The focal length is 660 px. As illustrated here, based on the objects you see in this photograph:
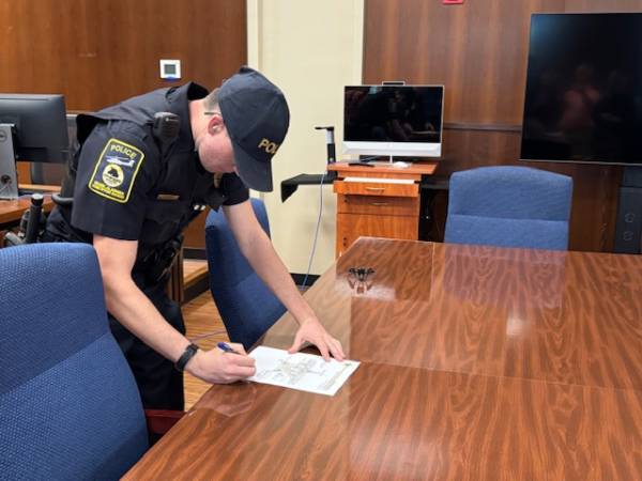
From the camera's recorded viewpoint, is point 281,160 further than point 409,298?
Yes

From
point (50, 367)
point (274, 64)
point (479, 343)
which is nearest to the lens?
point (50, 367)

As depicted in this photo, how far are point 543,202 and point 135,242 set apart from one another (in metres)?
1.73

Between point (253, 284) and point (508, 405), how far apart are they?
856 millimetres

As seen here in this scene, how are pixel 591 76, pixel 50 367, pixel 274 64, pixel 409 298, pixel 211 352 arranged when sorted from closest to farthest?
1. pixel 50 367
2. pixel 211 352
3. pixel 409 298
4. pixel 591 76
5. pixel 274 64

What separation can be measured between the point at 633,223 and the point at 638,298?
6.58ft

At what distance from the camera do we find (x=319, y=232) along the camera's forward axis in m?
4.50

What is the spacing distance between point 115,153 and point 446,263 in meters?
1.24

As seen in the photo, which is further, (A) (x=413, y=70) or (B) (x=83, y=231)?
(A) (x=413, y=70)

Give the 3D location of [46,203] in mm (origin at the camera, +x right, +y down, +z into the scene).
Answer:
(-1271, -171, 3062)

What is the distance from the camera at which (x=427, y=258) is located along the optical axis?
7.57 feet

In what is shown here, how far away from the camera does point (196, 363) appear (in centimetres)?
128

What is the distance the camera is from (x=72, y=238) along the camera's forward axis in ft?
5.27

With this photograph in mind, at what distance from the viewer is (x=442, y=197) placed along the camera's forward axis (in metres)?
4.27

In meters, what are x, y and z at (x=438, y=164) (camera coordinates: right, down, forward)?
(0.74, -0.48, 4.18)

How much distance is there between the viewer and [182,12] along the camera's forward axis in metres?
4.50

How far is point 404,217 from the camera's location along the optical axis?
373cm

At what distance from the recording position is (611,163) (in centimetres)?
366

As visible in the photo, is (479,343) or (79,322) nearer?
(79,322)

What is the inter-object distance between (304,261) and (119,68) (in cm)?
189

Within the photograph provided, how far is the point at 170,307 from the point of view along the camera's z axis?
1880 millimetres

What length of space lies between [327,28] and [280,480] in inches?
145

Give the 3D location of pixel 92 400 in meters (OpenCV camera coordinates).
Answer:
(-0.39, 0.27, 1.12)
